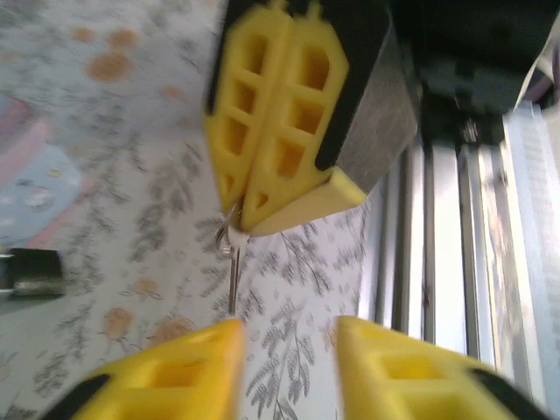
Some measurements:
The z-distance from the camera to pixel (381, 381) is 6.1 centimetres.
The z-distance from the camera to pixel (350, 351) is 7.2 centimetres.
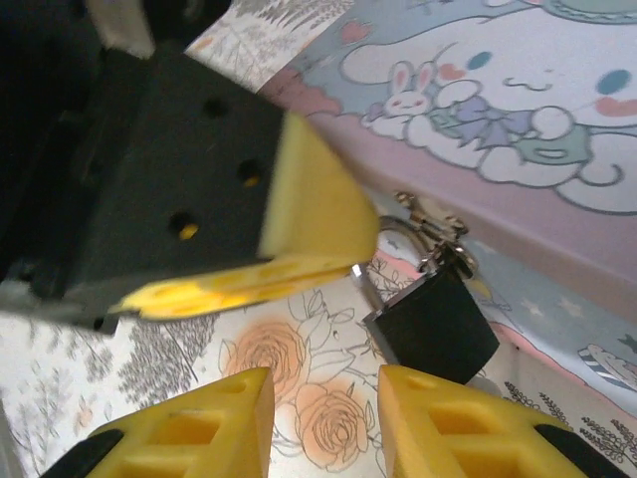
The z-distance from the camera to the padlock @ (433, 324) is 10.3 centimetres.
The z-distance from the camera to the pastel cartoon tin @ (478, 110) is 9.9 centimetres.
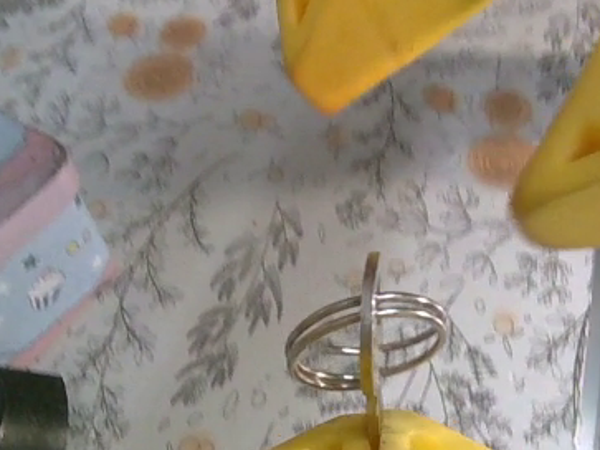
The z-distance from the camera to pixel (599, 166) is 7.5 centimetres.
The z-distance from the camera to pixel (357, 247) is 30.7 centimetres.
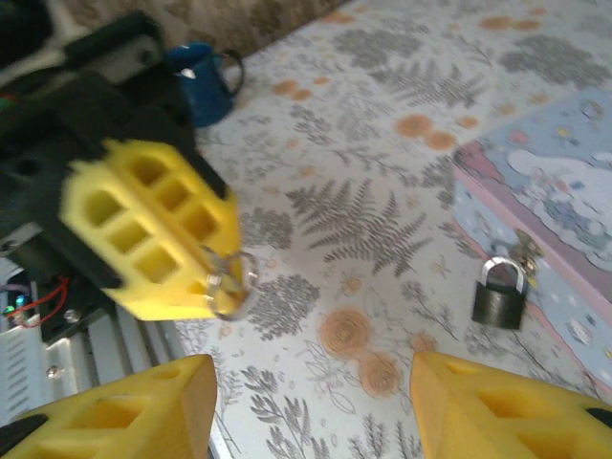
The z-distance from the camera to the small dark padlock @ (499, 300) is 24.6 centimetres.
The z-distance from the camera to pixel (111, 248) is 11.0 centimetres.
